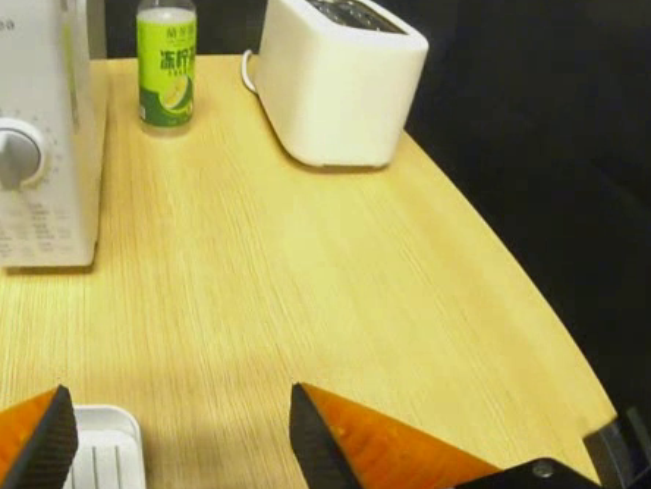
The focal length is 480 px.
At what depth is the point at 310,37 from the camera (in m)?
0.387

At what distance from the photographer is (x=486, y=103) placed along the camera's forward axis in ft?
2.582

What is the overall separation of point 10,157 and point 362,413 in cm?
23.7

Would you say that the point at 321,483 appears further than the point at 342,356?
No

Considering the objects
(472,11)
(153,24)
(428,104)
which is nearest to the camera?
(153,24)

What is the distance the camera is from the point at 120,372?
27.8 centimetres

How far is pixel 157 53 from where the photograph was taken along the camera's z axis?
0.396 metres

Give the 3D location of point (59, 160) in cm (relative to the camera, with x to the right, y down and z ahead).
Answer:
(-15.7, -5.5, 24.1)

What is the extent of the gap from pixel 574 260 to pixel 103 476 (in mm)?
799

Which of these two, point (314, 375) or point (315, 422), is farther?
point (314, 375)

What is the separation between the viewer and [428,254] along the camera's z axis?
430mm

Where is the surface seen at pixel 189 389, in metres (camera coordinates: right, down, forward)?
(-0.082, 0.110, 0.283)

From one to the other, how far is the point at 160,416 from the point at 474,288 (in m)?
0.288

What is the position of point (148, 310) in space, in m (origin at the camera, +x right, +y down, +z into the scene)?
(-0.125, 0.057, 0.320)

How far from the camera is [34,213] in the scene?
264 millimetres

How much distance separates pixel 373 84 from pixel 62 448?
1.325 feet

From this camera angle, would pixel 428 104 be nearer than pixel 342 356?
No

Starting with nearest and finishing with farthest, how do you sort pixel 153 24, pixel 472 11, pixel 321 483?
pixel 321 483 → pixel 153 24 → pixel 472 11

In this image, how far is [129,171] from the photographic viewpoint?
0.424 meters

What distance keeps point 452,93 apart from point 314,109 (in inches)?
20.01

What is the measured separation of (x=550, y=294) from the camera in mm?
822

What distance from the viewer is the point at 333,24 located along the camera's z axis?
0.382 metres

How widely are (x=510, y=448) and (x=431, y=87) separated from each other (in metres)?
0.748
